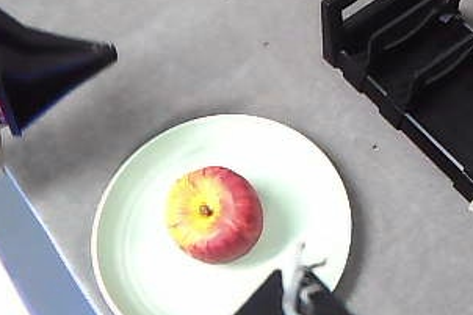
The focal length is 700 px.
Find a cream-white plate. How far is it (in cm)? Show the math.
Pixel: (176, 298)
Edge pixels: (97, 281), (334, 168)
Apparent size = √((334 - 97)² + (281 - 168)²) = 263 px
Actual size ≈ 20.1 cm
Depth = focal length · actual size / apparent size = 700 · 20.1 / 263 = 53.5 cm
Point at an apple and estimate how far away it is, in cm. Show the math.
Pixel: (213, 217)
Edge pixels: (165, 214), (262, 214)
Apparent size = 262 - 165 = 97 px
Actual size ≈ 7.0 cm
Depth = focal length · actual size / apparent size = 700 · 7.0 / 97 = 50.5 cm
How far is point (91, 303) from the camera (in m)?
0.542
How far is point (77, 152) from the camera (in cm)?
60.5
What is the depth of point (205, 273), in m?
0.545
